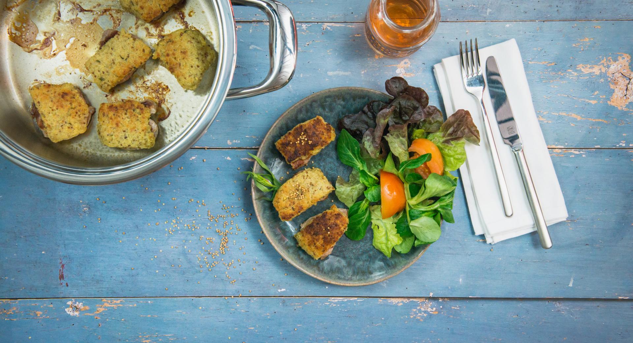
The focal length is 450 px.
Q: Planning a pinch grasp: is the breaded fillet medallion at pixel (x=60, y=110) narrower than the 40 mm finger gap? Return a boolean.
A: False
Q: The fork at pixel (x=477, y=92), length end to end? Tell me briefly.
A: It comes to about 214 mm.
Q: Before I do anything, I need to know how wide the teal ceramic plate at pixel (x=283, y=233) is. Tell me briefly.
A: Something like 219 mm.
